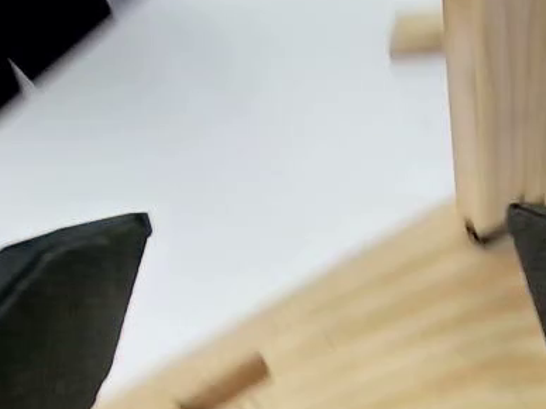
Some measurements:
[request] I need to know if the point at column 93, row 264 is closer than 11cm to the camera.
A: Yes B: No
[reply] A
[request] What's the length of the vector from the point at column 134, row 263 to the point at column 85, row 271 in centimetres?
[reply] 2.0cm
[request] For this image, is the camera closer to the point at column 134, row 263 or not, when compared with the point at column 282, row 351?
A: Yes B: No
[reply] A
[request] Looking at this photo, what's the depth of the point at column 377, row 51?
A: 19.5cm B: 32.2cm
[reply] B
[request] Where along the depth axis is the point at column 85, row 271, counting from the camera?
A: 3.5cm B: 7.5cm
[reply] B
